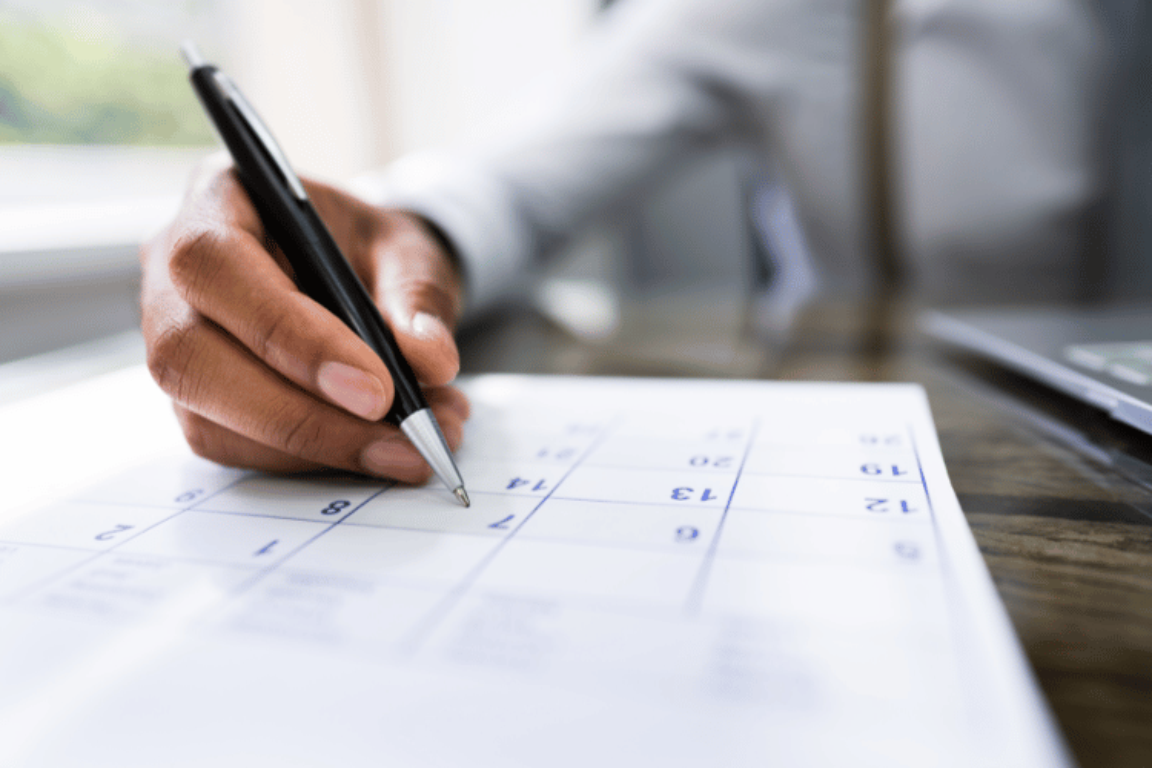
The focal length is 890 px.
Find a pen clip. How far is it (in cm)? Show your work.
Pixel: (261, 134)
Opposite edges: (218, 71), (306, 200)
Span in pixels = √((306 − 218)² + (200 − 71)²) = 156 px
Physical span ≈ 4.0 cm
Depth = focal length × physical span / span in pixels = 890 × 4.0 / 156 = 22.8 cm
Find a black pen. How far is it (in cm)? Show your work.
Pixel: (317, 255)
Opposite edges: (188, 43), (469, 504)
Span in pixels = √((469 − 188)² + (504 − 43)²) = 540 px
Physical span ≈ 12.8 cm
Depth = focal length × physical span / span in pixels = 890 × 12.8 / 540 = 21.1 cm
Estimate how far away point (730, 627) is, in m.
0.137
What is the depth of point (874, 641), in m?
0.133
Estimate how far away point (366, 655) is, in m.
0.135
